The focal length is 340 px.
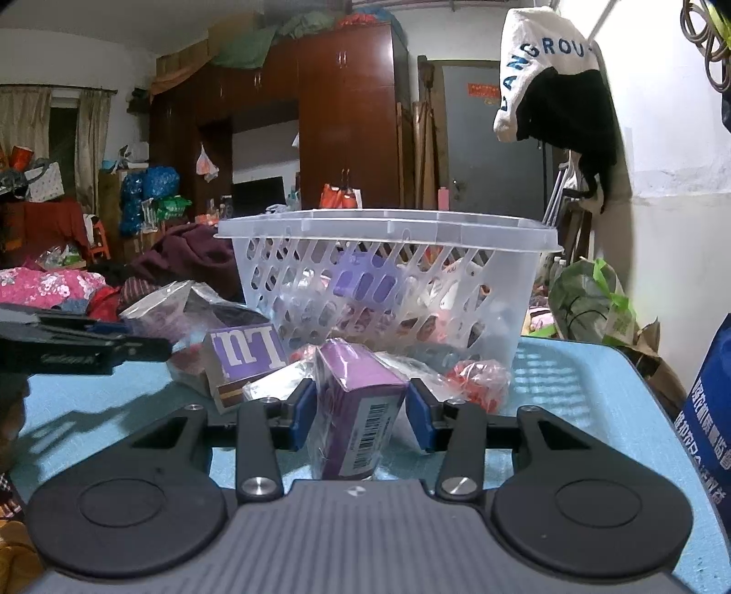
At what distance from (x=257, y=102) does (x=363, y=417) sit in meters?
3.028

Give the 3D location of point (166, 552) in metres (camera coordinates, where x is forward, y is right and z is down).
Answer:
(0.035, -0.029, 0.037)

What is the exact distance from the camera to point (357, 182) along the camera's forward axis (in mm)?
2373

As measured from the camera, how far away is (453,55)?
2.299 meters

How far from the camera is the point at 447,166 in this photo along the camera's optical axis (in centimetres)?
245.6

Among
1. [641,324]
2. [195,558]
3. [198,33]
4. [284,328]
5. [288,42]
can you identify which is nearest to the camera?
[195,558]

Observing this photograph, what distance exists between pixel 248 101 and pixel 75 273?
204.3 cm

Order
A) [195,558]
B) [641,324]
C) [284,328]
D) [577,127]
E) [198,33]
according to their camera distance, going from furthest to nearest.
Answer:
1. [198,33]
2. [577,127]
3. [641,324]
4. [284,328]
5. [195,558]

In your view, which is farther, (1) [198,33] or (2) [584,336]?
(1) [198,33]

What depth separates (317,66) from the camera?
2182 millimetres

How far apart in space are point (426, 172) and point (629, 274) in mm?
1927

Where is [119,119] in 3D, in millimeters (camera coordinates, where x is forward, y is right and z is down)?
(2720, -2769, -2120)

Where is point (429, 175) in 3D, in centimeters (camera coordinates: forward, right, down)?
(252.9, 54.2, -102.2)

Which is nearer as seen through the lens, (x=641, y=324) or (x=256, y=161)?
(x=641, y=324)

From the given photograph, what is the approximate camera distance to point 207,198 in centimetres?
301.1

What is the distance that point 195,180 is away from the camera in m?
2.849

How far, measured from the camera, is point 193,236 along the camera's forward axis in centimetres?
104.2

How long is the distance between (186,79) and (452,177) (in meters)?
2.811

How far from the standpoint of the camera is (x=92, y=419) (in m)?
0.192

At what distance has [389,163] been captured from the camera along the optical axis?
2.262 metres

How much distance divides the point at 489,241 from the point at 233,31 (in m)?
3.527

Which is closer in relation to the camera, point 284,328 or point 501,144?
point 284,328

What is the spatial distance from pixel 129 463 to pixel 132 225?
3.547 meters
